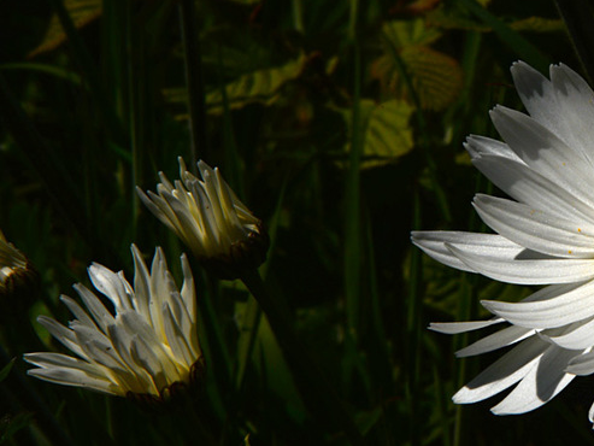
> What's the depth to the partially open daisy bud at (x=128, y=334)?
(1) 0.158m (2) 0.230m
(2)
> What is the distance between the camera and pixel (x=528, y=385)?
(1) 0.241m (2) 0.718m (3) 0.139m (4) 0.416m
(1)
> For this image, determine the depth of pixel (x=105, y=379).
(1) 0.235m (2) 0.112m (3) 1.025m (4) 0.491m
(1)
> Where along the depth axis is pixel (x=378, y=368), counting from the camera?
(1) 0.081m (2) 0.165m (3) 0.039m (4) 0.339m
(4)
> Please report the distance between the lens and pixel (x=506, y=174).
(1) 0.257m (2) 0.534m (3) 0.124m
(1)
